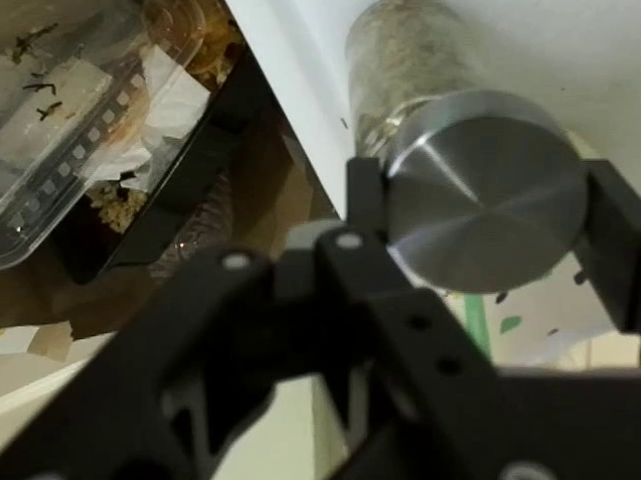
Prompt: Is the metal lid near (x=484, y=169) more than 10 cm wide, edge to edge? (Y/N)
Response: N

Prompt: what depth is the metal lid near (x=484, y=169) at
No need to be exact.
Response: 15 cm

